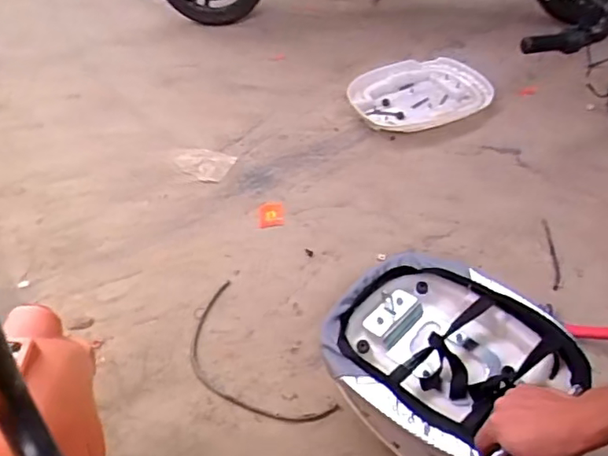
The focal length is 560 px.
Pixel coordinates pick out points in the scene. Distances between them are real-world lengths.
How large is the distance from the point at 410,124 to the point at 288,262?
1.707 ft

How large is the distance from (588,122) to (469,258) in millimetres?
586

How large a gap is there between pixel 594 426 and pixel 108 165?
110.8 centimetres

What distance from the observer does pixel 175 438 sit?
0.85m

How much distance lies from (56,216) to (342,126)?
0.71m

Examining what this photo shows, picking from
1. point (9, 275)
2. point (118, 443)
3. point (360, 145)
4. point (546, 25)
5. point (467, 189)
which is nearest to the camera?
point (118, 443)

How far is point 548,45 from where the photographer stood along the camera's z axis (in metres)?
1.19

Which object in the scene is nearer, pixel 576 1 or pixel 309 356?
pixel 309 356

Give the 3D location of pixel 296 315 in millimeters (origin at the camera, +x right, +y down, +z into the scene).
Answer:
(-14, 158, 1006)

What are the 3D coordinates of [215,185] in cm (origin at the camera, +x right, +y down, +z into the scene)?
(-20.3, -9.6, 127.1)

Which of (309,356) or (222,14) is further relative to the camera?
(222,14)

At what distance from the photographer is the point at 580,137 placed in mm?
1361

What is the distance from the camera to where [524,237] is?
112.2 cm

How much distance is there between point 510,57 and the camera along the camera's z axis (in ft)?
5.56

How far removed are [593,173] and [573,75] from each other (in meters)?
0.35

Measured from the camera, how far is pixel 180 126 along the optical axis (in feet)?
4.64

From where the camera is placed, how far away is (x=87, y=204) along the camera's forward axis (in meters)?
1.23

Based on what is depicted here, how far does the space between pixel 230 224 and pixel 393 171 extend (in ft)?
1.33

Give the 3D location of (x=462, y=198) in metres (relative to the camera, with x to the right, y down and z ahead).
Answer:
(0.342, -0.064, 1.205)

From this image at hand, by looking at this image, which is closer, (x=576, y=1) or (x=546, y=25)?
(x=576, y=1)

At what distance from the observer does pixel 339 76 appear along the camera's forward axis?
1.61 metres

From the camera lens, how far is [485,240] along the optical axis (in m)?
1.12

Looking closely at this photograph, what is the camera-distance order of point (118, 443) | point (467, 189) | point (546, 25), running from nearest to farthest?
point (118, 443) < point (467, 189) < point (546, 25)
